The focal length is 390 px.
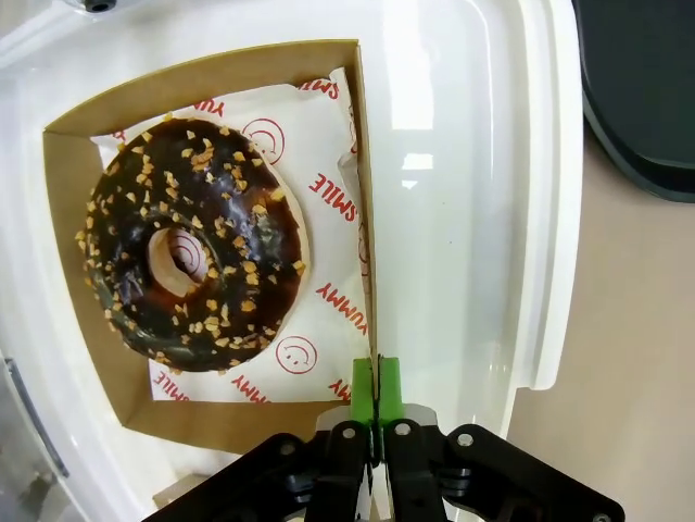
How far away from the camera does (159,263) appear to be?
0.137 metres

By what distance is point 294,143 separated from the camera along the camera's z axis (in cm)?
13.4

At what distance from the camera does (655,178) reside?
0.127 m

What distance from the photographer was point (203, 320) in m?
0.127

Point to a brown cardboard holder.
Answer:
[365, 195]

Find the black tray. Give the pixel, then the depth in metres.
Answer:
[640,98], 0.122 metres

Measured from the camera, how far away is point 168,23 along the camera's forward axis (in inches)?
4.72

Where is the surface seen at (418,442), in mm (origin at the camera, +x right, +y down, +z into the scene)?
(18, 44, 92)

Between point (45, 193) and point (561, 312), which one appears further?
point (45, 193)

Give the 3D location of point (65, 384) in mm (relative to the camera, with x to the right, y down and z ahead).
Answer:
(-173, 72, 190)

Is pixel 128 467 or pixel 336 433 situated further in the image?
pixel 128 467

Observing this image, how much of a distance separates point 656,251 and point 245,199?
0.571ft

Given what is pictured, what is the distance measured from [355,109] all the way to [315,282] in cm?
6.7

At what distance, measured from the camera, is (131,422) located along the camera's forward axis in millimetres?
164

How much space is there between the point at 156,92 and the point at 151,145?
0.072 feet

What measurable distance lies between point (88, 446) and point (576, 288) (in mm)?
300

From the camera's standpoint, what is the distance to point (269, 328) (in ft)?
0.426

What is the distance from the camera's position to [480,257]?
0.145 metres
